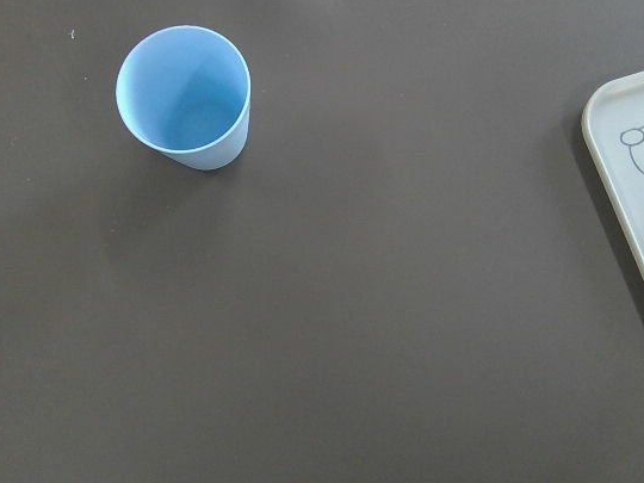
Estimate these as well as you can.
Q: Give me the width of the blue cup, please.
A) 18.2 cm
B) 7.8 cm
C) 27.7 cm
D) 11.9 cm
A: B
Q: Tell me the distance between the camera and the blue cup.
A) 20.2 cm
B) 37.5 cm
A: B
